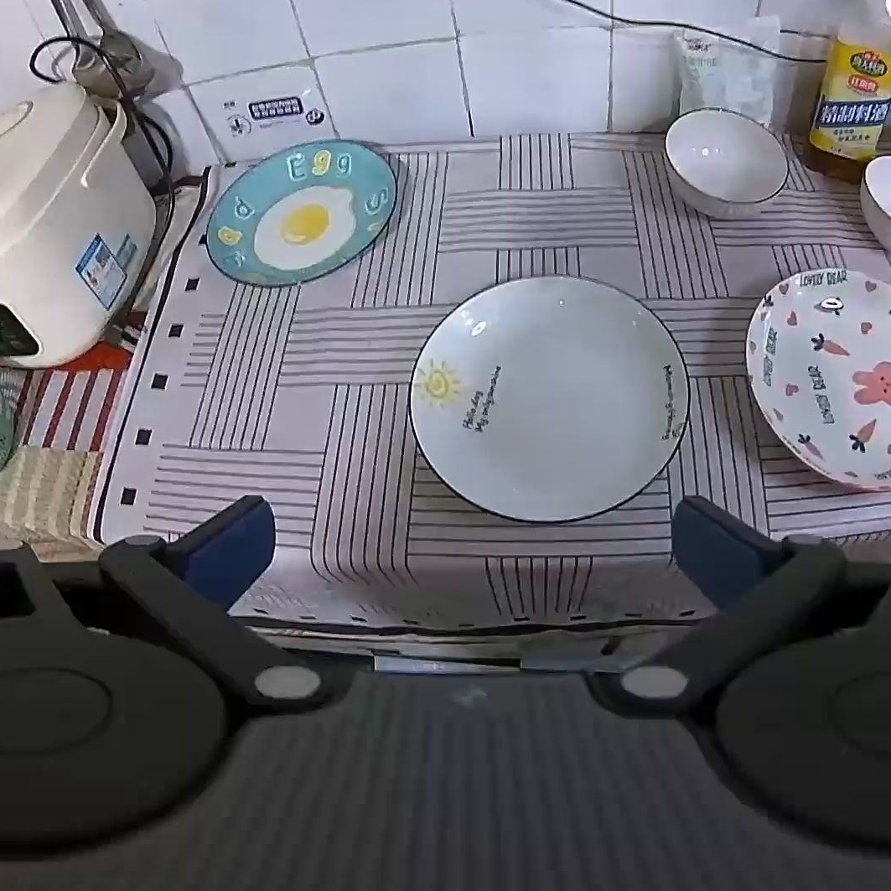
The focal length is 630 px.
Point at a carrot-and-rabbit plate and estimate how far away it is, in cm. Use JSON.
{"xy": [852, 373], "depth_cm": 44.6}
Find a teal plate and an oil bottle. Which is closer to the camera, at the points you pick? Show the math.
Teal plate: at (317, 203), depth ≈ 63.4 cm
Oil bottle: at (871, 40), depth ≈ 43.8 cm
Comparison: 43.8 < 63.4
Closer: oil bottle
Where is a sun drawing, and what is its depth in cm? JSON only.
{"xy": [438, 385], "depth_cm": 48.1}
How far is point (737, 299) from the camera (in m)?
0.506
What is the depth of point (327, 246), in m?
0.599
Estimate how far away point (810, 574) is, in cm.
7.7
